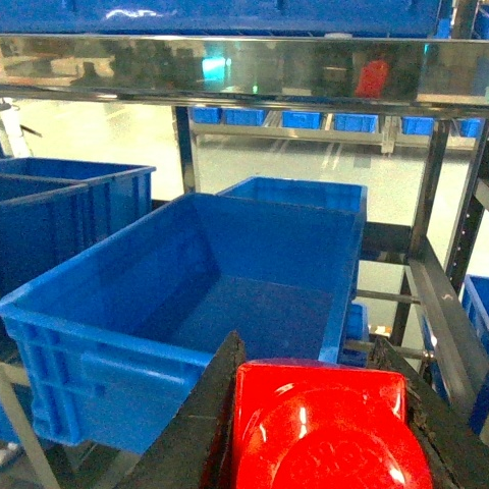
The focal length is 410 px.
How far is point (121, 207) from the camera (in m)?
1.106
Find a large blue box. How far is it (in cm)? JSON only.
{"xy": [191, 295], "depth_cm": 72.5}
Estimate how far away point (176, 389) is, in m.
0.332
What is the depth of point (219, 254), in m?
0.783
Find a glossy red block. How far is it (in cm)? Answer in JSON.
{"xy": [318, 428], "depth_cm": 6.4}
